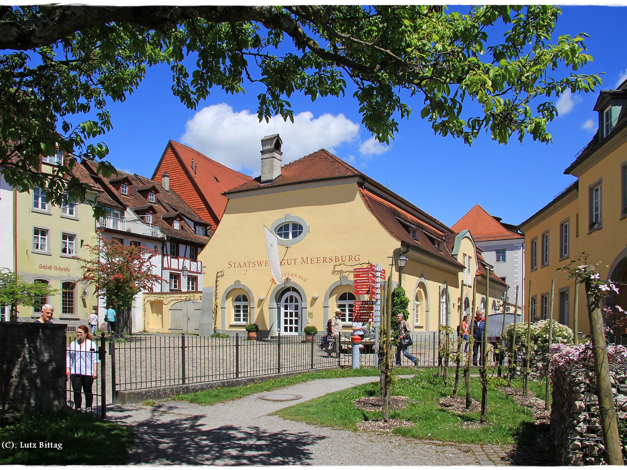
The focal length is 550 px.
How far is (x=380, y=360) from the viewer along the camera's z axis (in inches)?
335

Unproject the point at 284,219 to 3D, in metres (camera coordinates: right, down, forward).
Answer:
(-1.37, -0.71, 26.19)

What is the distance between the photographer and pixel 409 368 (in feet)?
47.4

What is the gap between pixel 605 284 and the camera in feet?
14.0

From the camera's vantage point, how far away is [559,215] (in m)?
24.5

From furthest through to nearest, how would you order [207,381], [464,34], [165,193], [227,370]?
[165,193]
[227,370]
[207,381]
[464,34]

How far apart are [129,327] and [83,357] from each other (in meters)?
22.9

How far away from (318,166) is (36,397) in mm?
20612

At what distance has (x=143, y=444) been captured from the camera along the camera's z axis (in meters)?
6.24

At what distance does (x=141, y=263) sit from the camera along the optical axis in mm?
23914

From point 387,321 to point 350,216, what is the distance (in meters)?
16.3

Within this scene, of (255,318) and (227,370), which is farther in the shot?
(255,318)

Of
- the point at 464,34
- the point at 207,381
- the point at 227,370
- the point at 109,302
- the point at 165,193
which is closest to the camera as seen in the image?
the point at 464,34

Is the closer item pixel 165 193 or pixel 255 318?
pixel 255 318

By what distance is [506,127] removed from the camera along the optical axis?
5697 millimetres

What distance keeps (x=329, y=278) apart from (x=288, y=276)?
214 cm

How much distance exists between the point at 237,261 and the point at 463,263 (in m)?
14.2

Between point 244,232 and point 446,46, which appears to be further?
point 244,232

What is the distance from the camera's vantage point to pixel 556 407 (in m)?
5.82

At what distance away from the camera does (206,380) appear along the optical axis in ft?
37.2

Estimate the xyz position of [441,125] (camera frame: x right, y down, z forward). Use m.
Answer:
(1.37, -1.18, 5.91)

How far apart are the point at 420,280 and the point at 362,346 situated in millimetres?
8823

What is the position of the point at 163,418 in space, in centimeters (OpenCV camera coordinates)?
(-214, 261, 786)
